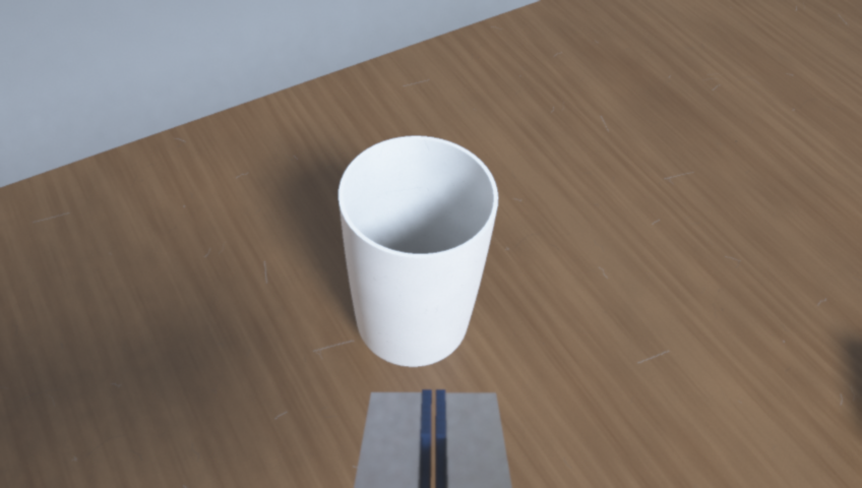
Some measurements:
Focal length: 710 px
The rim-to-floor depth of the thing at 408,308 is 0.077 m.
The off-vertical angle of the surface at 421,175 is 1°.
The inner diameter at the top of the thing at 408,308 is 0.052 m.
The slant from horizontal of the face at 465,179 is 89°.
